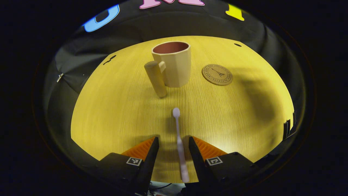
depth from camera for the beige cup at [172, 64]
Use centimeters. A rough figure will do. 15 cm
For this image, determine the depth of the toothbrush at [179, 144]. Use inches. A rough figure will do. 6 in
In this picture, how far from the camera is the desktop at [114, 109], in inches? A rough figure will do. 8 in
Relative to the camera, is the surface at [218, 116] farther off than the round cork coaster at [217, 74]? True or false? false
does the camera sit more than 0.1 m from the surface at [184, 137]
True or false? true
